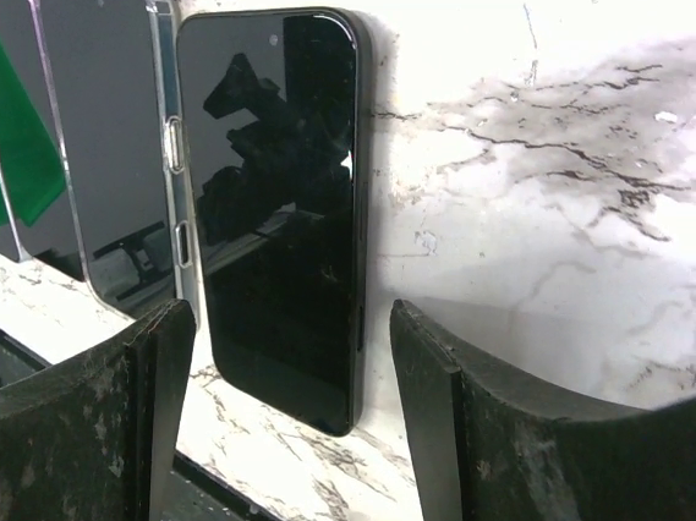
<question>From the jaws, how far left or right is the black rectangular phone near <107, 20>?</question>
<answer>Something like 66 millimeters to the left.</answer>
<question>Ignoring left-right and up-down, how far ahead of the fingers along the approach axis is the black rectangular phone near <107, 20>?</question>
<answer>Around 91 millimeters forward.</answer>
